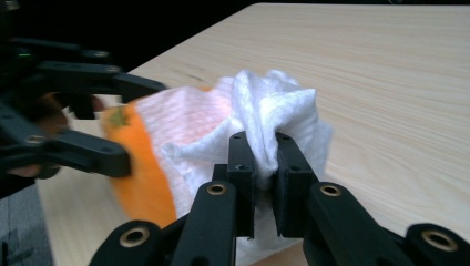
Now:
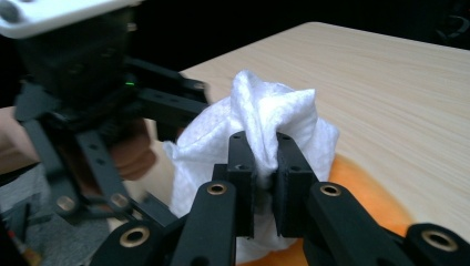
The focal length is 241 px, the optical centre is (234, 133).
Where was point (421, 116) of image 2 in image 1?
[356, 73]
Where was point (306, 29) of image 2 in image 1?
[250, 11]
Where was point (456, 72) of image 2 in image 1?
[387, 27]
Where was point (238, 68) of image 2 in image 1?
[183, 59]
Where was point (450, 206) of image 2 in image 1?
[381, 151]
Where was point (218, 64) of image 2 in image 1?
[164, 59]
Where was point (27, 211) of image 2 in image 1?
[4, 251]
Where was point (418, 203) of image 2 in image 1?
[352, 154]
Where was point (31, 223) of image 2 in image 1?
[11, 262]
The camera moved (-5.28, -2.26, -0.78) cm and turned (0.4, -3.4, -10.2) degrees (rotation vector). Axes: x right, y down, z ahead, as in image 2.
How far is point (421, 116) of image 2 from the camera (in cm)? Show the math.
Same point in image 1: (356, 73)
Lens distortion: small
With the camera's turn undone = (356, 73) rotated by (-0.4, 3.4, 10.2) degrees = (383, 97)
Disparity in x = 383 − 421 = -38 px
Pixels from centre = 383 − 234 = 149 px
Depth = (focal length × move right − pixels from centre × move ahead) ÷ disparity = (241 × (-5.28) − 149 × (-0.78)) ÷ (-38) = (-1272.48 − (-116.22)) ÷ (-38) = -1156.26 ÷ (-38) = 30.4 cm
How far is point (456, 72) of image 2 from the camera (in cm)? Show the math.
Same point in image 1: (387, 27)
Lens distortion: small
With the camera's turn undone = (387, 27) rotated by (-0.4, 3.4, 10.2) degrees = (425, 56)
Disparity in x = 425 − 456 = -31 px
Pixels from centre = 425 − 234 = 191 px
Depth = (focal length × move right − pixels from centre × move ahead) ÷ disparity = (241 × (-5.28) − 191 × (-0.78)) ÷ (-31) = (-1272.48 − (-148.98)) ÷ (-31) = -1123.5 ÷ (-31) = 36.2 cm
